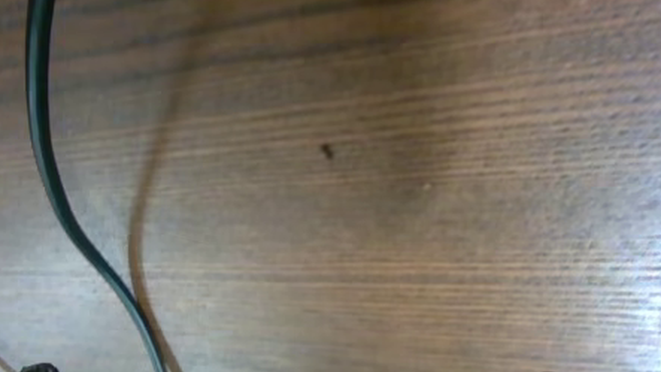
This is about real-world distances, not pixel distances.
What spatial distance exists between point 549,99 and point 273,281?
3.77 inches

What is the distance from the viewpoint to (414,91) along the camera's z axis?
0.122 meters

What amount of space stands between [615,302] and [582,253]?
17 millimetres

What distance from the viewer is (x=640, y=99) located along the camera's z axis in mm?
111

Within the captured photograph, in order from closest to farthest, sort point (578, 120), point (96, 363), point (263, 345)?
point (578, 120), point (263, 345), point (96, 363)

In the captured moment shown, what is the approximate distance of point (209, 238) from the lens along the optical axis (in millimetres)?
157

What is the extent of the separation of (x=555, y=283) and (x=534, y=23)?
6.7 centimetres

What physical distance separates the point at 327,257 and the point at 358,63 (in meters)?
0.059

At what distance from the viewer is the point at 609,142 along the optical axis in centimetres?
11.6

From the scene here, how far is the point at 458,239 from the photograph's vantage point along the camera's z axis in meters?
0.135

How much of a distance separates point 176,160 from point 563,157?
107mm

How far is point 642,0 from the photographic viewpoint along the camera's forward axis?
0.104 meters

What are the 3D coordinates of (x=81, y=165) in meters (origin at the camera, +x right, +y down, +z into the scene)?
(-0.085, -0.007, 0.160)

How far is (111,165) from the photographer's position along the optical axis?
156mm

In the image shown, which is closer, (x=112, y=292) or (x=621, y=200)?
(x=621, y=200)

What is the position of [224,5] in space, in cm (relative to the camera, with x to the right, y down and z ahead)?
(-2.7, -4.6, 12.6)

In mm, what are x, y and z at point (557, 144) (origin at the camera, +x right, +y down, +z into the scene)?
(53, -10, 119)

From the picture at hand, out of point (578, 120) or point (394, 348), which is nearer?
point (578, 120)

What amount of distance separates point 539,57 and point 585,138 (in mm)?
22

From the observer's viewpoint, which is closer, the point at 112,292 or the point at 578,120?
the point at 578,120

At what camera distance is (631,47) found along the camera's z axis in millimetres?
107

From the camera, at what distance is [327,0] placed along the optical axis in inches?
4.70

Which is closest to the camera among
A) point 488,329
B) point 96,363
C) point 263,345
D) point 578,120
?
point 578,120
